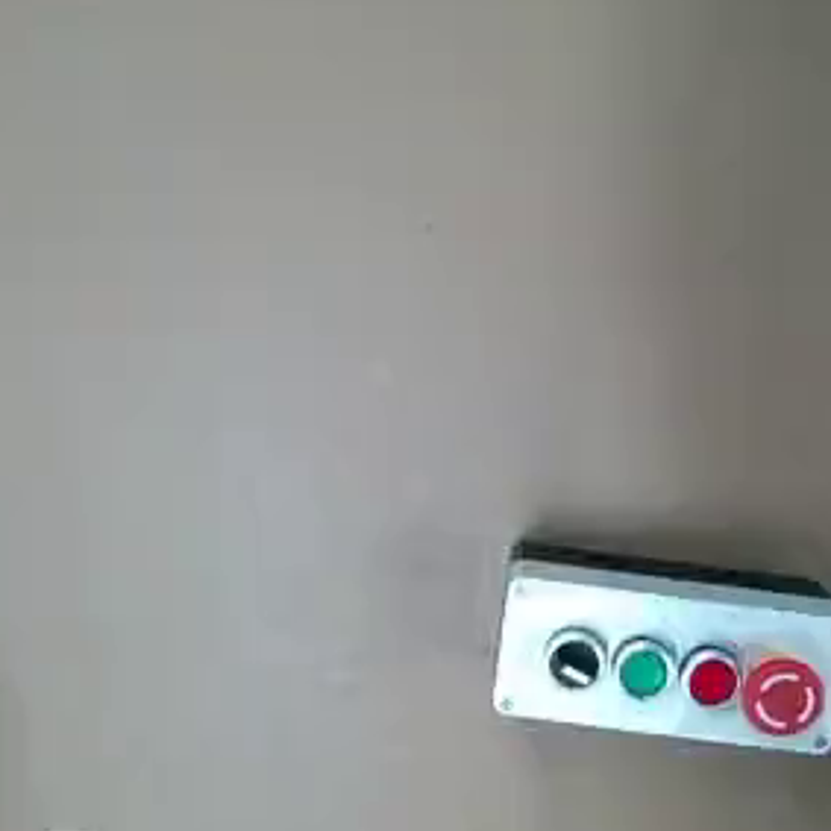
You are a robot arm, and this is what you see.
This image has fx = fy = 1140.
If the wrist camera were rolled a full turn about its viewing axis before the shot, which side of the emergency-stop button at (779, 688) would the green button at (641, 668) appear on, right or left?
left
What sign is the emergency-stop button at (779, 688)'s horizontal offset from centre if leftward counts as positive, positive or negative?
negative
